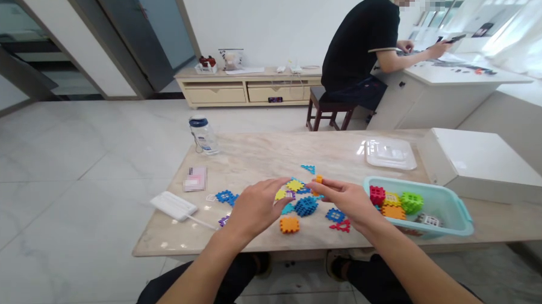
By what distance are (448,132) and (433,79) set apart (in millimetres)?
371

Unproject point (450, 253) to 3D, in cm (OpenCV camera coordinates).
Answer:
(88.7, 66.6, 84.3)

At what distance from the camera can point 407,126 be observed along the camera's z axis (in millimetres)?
1026

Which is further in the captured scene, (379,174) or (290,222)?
(379,174)

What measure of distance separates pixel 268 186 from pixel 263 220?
0.08 metres

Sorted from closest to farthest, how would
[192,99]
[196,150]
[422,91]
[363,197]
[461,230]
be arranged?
[363,197]
[461,230]
[196,150]
[422,91]
[192,99]

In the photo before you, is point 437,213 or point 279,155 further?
point 279,155

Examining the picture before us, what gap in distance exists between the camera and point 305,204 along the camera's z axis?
577 millimetres

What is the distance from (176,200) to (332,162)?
602mm

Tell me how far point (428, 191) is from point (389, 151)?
342 millimetres

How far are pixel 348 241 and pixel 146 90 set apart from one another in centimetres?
281.6

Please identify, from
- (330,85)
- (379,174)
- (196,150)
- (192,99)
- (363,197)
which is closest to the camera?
(363,197)

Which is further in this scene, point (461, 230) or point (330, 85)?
point (330, 85)

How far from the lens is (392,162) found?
0.76 metres

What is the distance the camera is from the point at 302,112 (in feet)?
6.54

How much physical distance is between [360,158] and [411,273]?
616 millimetres

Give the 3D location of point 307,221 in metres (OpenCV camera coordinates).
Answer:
(0.111, 0.281, 0.554)

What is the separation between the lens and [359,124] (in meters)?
1.81

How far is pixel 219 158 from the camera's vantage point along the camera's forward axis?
32.90 inches

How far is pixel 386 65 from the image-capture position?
985mm

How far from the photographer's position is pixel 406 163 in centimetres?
75.9

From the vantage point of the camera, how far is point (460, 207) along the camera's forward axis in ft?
1.48

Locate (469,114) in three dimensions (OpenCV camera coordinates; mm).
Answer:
(1040, -258, 968)
